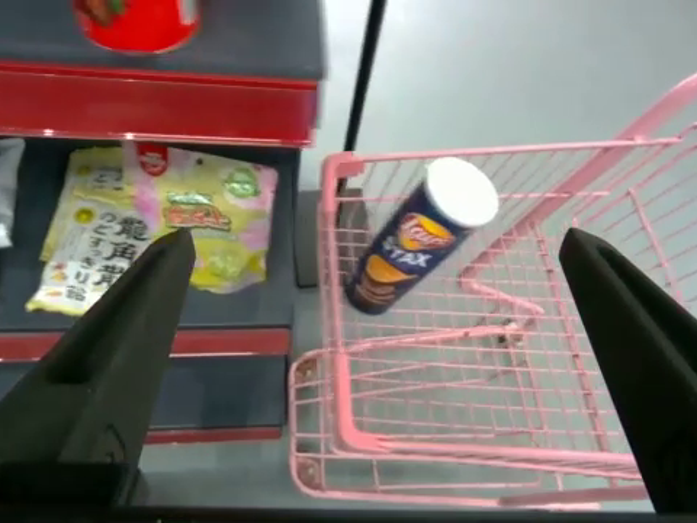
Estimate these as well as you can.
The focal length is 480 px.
what depth is point (212, 297) at
I need it in cm. 63.8 cm
Give the depth of point (124, 108) relative to the camera. I need it in cm. 26.4 cm
Guess how far point (231, 414) is from the lens. I need it in cm. 95.8 cm
depth from camera for point (48, 166)
I need it in cm. 69.6 cm
Order point (45, 92) and point (280, 382) by distance to the camera: which is closest? point (45, 92)
